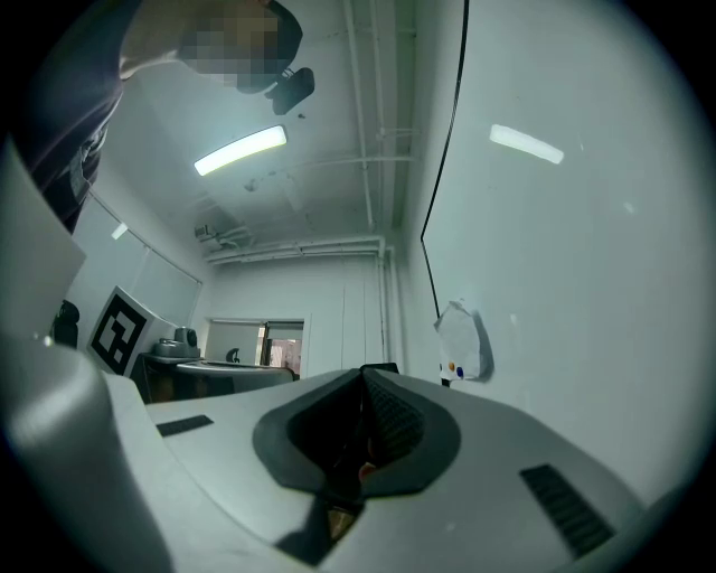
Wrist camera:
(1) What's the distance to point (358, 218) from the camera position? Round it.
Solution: The depth at point (358, 218) is 2.9 metres.
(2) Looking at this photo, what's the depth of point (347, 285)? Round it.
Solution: In camera coordinates, point (347, 285) has a depth of 2.6 metres.
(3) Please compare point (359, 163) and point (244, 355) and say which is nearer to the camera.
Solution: Point (359, 163) and point (244, 355) differ in depth, and the closer of them is point (359, 163).
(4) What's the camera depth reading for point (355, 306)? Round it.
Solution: The range from the camera to point (355, 306) is 2.4 metres.
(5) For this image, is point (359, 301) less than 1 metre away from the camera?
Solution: No.
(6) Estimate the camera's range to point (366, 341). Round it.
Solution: Point (366, 341) appears at a camera distance of 2.2 metres.
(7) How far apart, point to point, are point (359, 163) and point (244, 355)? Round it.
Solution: The distance from point (359, 163) to point (244, 355) is 3.5 metres.
